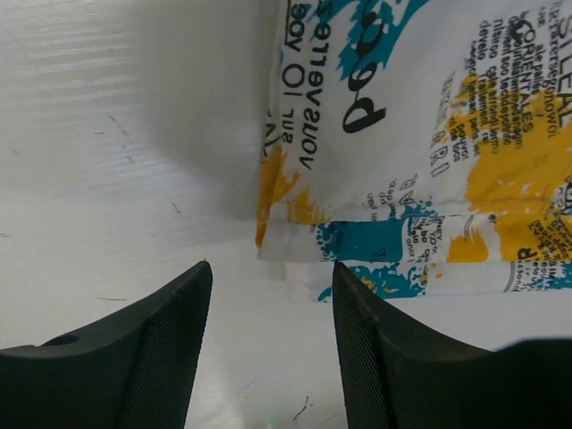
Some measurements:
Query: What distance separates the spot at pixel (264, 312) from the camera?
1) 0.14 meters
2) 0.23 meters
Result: 2) 0.23 meters
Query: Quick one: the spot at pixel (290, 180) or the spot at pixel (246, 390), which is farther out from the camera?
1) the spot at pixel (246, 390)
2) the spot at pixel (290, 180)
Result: 1) the spot at pixel (246, 390)
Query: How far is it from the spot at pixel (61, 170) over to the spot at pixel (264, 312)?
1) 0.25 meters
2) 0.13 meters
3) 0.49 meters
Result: 2) 0.13 meters
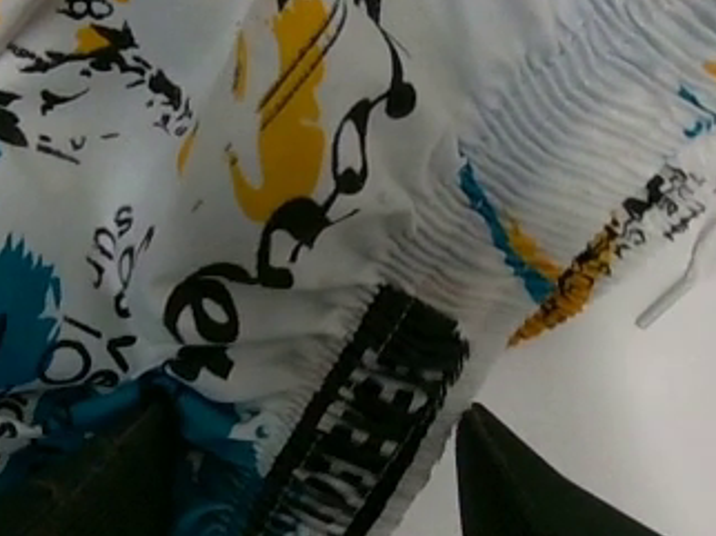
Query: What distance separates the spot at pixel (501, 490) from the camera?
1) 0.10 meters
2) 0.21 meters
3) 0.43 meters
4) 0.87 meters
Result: 1) 0.10 meters
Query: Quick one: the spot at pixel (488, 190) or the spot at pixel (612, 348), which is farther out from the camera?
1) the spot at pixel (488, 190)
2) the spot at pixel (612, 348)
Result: 2) the spot at pixel (612, 348)
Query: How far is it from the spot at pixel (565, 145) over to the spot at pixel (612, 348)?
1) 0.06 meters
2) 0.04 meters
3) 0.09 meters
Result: 1) 0.06 meters
